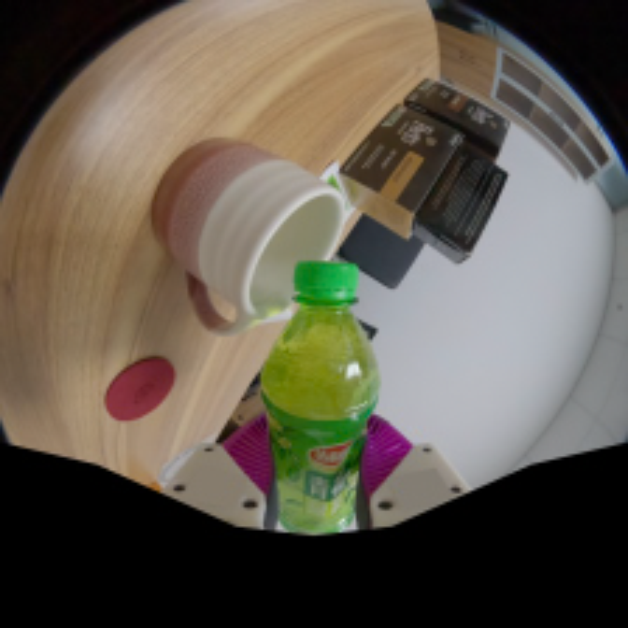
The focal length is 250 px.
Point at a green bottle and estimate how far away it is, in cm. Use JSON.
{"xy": [321, 407], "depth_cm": 8.6}
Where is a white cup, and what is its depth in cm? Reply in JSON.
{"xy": [248, 225], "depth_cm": 8.3}
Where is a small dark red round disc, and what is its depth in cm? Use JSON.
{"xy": [135, 391], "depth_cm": 17.1}
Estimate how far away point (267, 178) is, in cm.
8.7
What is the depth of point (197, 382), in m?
0.28
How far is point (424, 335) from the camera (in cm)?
137.7
